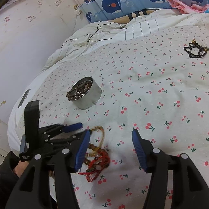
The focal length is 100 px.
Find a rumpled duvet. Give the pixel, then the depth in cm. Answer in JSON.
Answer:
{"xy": [110, 33], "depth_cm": 67.8}

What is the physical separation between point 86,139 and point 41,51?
106.6 centimetres

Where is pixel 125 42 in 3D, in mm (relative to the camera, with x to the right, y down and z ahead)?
(114, -355, 473)

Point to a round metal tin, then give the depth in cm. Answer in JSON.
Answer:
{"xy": [87, 95], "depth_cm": 27.2}

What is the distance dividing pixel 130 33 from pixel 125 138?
24.39 inches

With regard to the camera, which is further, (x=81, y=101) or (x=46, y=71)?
(x=46, y=71)

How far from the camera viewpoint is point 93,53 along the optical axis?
58.9 centimetres

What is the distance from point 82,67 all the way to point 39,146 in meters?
0.482

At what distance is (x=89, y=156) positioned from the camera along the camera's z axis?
18.4 centimetres

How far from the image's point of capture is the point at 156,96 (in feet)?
0.583

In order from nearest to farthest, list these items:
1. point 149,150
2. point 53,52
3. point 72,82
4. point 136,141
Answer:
1. point 149,150
2. point 136,141
3. point 72,82
4. point 53,52

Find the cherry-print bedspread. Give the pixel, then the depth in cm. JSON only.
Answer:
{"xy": [166, 100], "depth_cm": 16.0}

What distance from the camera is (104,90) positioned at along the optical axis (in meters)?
0.295

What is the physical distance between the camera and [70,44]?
794 millimetres

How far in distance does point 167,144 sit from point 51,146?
0.651 ft

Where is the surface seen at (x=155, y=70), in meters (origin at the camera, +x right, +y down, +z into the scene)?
(0.133, -0.092, 0.226)

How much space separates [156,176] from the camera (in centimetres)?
4.4

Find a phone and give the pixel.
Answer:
(23, 98)

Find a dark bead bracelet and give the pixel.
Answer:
(195, 49)

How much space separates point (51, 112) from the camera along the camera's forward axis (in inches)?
16.16

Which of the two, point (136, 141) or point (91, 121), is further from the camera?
point (91, 121)

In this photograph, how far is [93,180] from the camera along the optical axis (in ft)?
0.441
